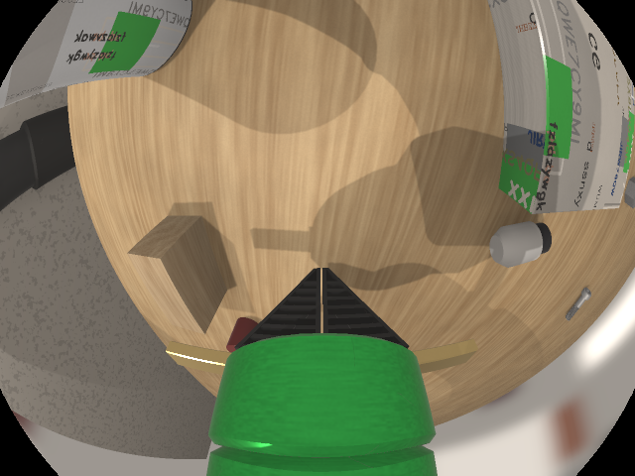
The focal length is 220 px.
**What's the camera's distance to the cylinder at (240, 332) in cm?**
15.0

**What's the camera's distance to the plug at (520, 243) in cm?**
7.7

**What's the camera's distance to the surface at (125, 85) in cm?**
6.7

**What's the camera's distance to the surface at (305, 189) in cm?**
9.8

